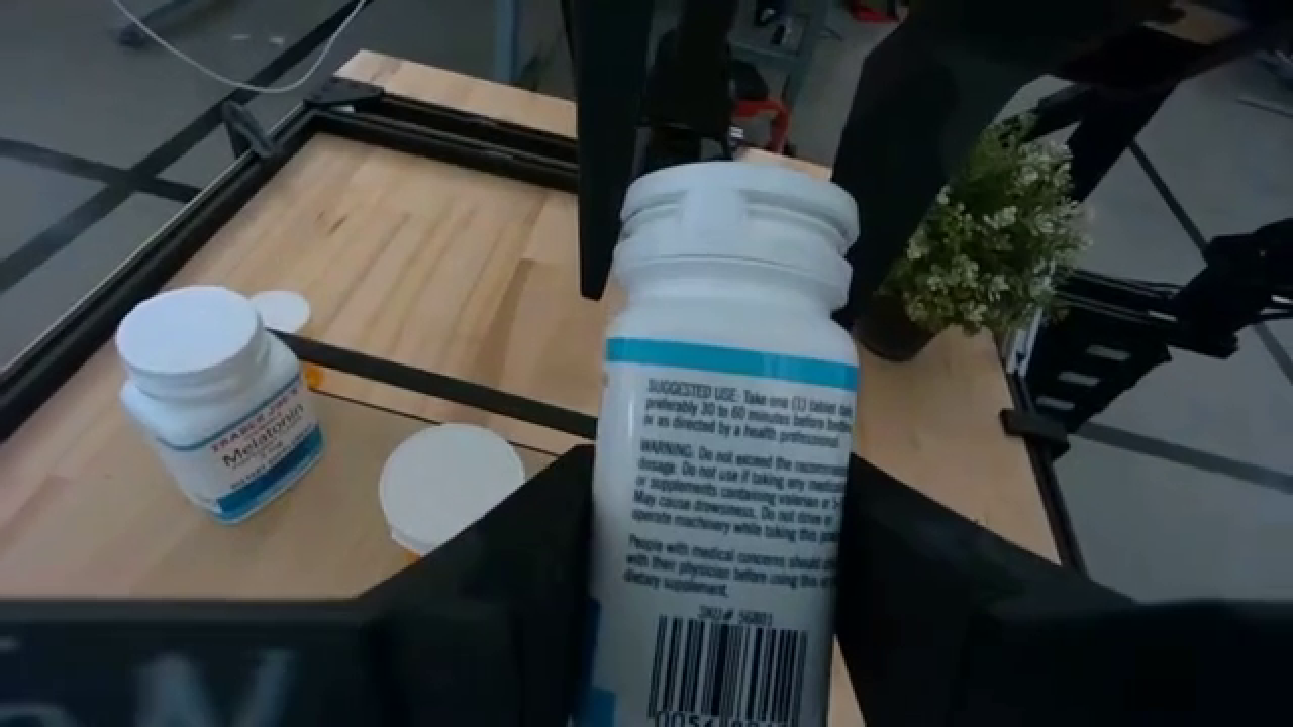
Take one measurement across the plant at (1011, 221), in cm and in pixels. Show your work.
Real size ≈ 14.6 cm
Edge pixels: (946, 326), (1060, 144)
Size in pixels = √((1060 - 946)² + (326 - 144)²) = 215 px
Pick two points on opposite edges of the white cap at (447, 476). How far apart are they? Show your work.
Real size ≈ 4.3 cm
Edge pixels: (386, 517), (502, 440)
Size in pixels = √((502 - 386)² + (517 - 440)²) = 139 px
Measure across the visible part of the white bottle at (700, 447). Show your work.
Real size ≈ 3.3 cm
Edge pixels: (599, 438), (846, 461)
Size in pixels = √((846 - 599)² + (461 - 438)²) = 248 px
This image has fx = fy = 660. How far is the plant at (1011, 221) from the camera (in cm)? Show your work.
Distance from the camera = focal length × real size / size in pixels = 660 × 14.6 / 215 = 44.8 cm
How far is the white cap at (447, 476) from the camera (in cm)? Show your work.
Distance from the camera = focal length × real size / size in pixels = 660 × 4.3 / 139 = 20.4 cm
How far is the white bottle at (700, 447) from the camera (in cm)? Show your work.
Distance from the camera = focal length × real size / size in pixels = 660 × 3.3 / 248 = 8.8 cm
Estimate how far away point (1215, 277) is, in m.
0.679
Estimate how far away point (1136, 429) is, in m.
1.868
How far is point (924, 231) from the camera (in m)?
0.470
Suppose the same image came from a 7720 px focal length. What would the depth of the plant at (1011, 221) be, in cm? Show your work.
Distance from the camera = focal length × real size / size in pixels = 7720 × 14.6 / 215 = 524.2 cm
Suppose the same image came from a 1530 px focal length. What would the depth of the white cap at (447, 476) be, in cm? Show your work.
Distance from the camera = focal length × real size / size in pixels = 1530 × 4.3 / 139 = 47.3 cm
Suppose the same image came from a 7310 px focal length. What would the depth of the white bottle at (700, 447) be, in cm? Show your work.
Distance from the camera = focal length × real size / size in pixels = 7310 × 3.3 / 248 = 97.3 cm
